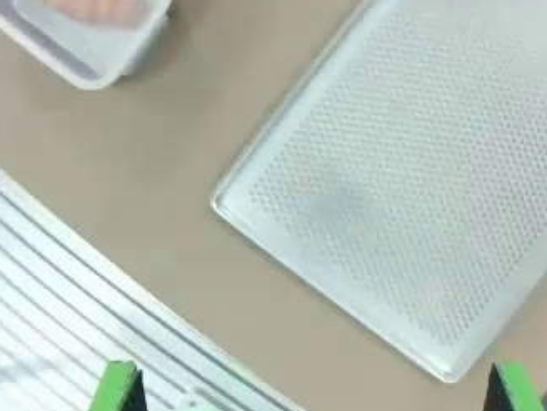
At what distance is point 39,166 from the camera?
1.968 feet

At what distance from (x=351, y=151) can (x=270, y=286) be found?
6.02 inches

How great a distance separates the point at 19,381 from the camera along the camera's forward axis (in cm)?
77.3

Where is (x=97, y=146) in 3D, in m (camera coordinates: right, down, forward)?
(-0.178, -0.060, 0.593)

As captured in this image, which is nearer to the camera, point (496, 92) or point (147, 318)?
point (496, 92)

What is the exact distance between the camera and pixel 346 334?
58.9 cm

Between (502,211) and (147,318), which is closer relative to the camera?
(502,211)

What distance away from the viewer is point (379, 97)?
0.56 m

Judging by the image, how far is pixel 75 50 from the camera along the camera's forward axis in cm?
57.2

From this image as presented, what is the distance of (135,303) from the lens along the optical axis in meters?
0.74

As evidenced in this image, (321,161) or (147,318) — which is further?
(147,318)

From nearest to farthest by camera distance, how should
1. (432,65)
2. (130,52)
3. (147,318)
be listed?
(130,52), (432,65), (147,318)

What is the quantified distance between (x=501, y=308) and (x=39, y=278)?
0.57 metres

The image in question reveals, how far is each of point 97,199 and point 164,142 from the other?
0.297 feet

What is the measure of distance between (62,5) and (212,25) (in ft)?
0.50

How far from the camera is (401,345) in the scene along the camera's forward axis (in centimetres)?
57.6

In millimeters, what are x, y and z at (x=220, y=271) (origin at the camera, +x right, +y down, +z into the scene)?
(-52, 65, 593)

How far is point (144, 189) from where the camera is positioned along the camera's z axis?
593 millimetres

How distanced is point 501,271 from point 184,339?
0.40 m

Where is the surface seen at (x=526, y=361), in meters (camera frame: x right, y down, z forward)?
(0.261, 0.163, 0.576)

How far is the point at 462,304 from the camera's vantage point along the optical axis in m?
0.57

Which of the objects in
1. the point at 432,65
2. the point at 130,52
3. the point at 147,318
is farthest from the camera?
the point at 147,318

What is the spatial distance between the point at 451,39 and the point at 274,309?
1.040 feet
